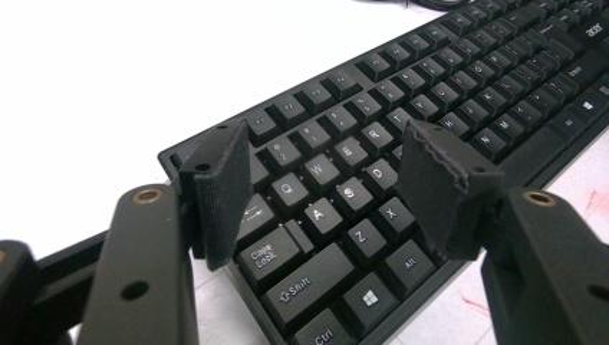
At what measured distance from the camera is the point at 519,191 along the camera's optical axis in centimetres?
7.5

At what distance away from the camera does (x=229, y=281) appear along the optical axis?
14.1 cm

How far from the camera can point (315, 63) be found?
22.0 cm

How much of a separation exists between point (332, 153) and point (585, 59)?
0.200 metres

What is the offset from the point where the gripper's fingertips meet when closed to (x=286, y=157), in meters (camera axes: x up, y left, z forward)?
(0.003, 0.014, 0.045)

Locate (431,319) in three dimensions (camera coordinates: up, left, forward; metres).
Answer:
(-0.066, -0.057, 0.139)

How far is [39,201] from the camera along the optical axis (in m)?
0.153

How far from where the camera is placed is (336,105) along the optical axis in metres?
0.176

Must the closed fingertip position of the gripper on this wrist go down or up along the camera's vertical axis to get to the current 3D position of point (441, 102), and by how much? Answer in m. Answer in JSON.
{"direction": "up", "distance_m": 0.036}

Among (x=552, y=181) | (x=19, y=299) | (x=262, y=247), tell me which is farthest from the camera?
(x=552, y=181)

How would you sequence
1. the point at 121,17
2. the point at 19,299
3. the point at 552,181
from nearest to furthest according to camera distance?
1. the point at 19,299
2. the point at 552,181
3. the point at 121,17

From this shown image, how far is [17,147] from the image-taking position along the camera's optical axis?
0.550 feet

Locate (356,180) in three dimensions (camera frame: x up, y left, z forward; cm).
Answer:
(-0.4, -2.5, 15.0)

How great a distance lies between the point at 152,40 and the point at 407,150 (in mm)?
201

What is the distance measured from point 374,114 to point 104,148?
0.493 feet

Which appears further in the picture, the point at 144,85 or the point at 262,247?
the point at 144,85

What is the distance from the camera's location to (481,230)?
77mm

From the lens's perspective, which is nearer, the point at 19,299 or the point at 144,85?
the point at 19,299

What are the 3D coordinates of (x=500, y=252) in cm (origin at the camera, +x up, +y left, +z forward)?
(-1.8, -4.5, 7.1)

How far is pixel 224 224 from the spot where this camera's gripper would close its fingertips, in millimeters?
40

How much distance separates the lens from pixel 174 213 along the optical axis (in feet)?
0.231

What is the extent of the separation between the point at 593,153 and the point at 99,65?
0.324 metres

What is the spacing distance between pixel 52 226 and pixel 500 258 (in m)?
0.182

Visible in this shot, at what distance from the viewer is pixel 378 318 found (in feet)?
0.400

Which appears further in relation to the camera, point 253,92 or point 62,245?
point 253,92

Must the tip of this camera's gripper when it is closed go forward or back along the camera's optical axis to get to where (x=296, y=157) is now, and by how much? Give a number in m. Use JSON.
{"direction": "forward", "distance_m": 0.045}

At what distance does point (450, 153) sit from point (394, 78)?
0.118 m
